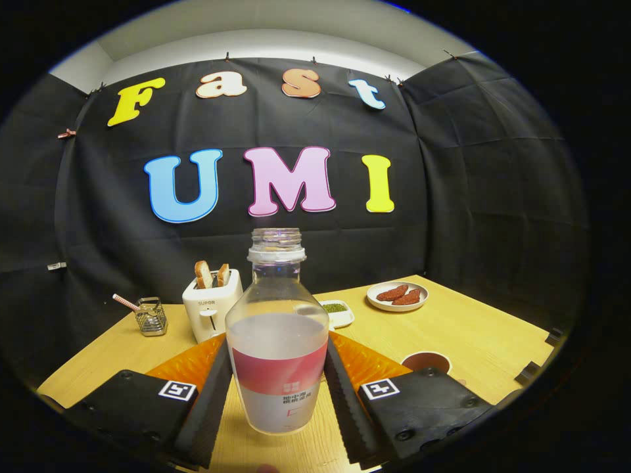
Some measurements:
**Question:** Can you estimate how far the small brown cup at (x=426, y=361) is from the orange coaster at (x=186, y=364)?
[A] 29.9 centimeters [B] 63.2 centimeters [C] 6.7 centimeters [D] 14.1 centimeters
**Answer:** [A] 29.9 centimeters

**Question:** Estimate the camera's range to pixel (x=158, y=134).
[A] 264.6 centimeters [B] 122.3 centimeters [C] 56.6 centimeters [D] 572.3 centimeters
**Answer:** [C] 56.6 centimeters

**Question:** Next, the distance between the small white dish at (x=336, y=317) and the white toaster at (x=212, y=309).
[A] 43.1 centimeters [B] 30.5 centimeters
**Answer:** [B] 30.5 centimeters

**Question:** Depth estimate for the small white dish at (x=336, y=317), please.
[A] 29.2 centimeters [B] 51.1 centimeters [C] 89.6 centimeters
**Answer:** [B] 51.1 centimeters

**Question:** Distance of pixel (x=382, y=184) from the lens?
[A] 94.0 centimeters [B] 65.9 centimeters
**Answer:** [A] 94.0 centimeters

